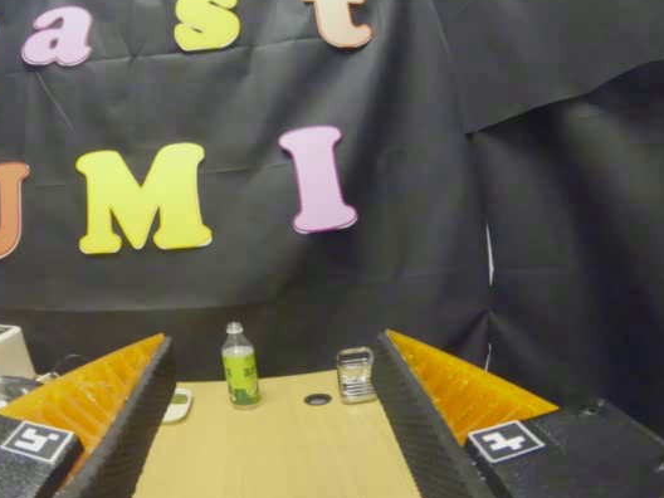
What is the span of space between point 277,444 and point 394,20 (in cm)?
127.3

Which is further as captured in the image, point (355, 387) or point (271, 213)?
point (271, 213)

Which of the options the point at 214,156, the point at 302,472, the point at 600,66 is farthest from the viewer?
the point at 214,156

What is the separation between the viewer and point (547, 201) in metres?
0.841

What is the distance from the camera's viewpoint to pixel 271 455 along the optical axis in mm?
562

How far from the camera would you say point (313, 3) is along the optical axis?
1.052 metres

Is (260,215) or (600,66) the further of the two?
(260,215)

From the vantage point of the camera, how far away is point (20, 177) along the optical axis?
0.840 metres

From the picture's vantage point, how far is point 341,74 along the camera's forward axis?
1.060m

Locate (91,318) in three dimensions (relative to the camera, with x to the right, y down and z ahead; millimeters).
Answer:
(-615, 234, 921)

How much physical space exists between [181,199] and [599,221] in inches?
38.62

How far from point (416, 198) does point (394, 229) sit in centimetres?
11.4

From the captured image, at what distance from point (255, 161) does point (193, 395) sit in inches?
26.32

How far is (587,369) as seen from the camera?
0.745m

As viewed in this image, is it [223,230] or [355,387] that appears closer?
[355,387]

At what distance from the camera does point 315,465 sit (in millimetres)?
529

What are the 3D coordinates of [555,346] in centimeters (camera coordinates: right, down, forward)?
(54.2, 28.6, 85.4)

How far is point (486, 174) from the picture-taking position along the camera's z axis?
3.408 ft

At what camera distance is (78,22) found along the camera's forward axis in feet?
2.830

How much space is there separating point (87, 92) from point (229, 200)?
0.547 meters

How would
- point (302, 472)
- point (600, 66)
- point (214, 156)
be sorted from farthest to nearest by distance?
point (214, 156) → point (600, 66) → point (302, 472)

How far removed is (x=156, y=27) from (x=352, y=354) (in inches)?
44.22

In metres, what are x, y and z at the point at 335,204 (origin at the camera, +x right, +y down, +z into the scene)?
(0.009, -0.129, 1.042)
